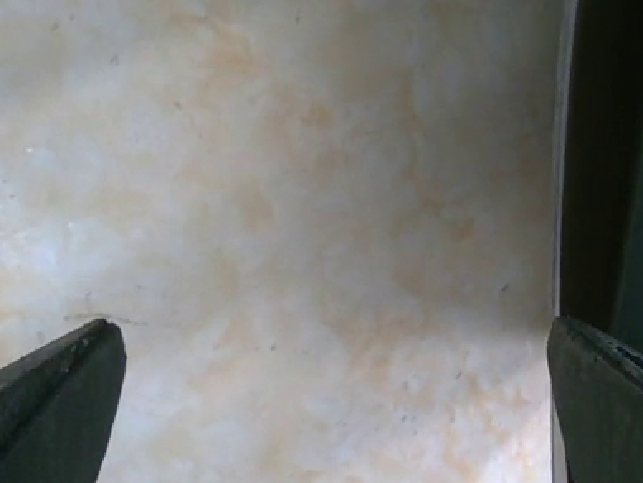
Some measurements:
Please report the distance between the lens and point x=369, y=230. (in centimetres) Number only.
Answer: 33.9
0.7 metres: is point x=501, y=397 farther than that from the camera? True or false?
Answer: False.
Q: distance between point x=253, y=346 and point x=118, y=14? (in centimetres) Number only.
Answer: 15.0
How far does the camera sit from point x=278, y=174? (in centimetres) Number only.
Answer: 30.3
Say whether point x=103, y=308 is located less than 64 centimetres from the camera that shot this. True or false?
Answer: True.
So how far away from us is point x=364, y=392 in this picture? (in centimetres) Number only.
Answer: 36.8
